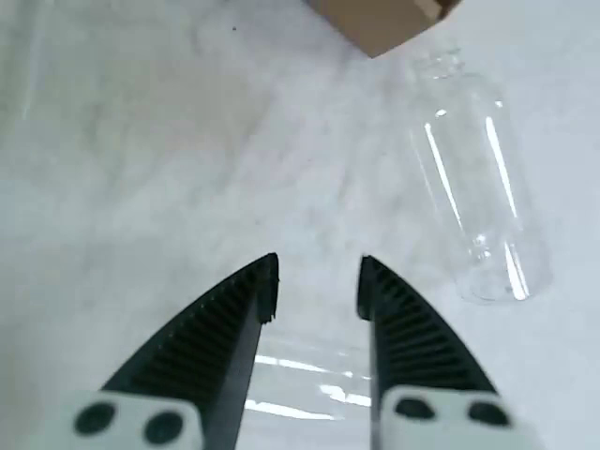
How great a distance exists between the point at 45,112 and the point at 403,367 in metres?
0.165

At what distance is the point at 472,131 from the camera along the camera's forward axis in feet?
0.714

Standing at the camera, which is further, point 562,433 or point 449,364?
point 562,433

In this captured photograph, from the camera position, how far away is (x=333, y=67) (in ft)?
0.658

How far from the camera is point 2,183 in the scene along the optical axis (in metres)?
0.162

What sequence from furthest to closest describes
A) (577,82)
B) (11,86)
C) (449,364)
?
(577,82) → (11,86) → (449,364)

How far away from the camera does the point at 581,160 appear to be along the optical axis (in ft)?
0.791

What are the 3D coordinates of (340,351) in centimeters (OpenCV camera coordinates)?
(1.4, 6.0, 20.1)

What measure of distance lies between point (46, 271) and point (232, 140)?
0.300 ft

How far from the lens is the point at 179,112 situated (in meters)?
0.182

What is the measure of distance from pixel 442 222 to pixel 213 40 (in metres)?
0.139

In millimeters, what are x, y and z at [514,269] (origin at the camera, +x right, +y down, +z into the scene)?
(112, 24, 235)

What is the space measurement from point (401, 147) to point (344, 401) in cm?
12.7

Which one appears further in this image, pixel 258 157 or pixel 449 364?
pixel 258 157

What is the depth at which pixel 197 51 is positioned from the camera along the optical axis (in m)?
0.184

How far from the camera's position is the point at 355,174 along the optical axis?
0.204 metres

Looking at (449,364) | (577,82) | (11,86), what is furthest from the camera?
(577,82)

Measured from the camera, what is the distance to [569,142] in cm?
23.6

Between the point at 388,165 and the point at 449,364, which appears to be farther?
the point at 388,165

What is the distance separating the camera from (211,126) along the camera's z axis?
18.6 cm

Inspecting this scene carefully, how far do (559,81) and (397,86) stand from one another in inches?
3.74

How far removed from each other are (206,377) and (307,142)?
0.132m

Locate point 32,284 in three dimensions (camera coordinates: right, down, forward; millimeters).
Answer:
(-108, 23, 165)
